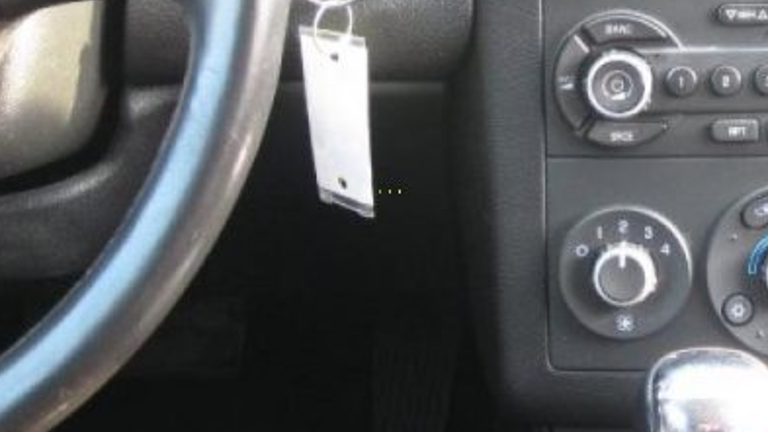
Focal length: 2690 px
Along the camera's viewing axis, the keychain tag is 101.8 cm out.
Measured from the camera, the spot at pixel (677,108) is 106.0 cm away.
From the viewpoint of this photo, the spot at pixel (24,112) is 101.1 cm away.
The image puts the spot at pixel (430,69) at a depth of 108.5 cm.
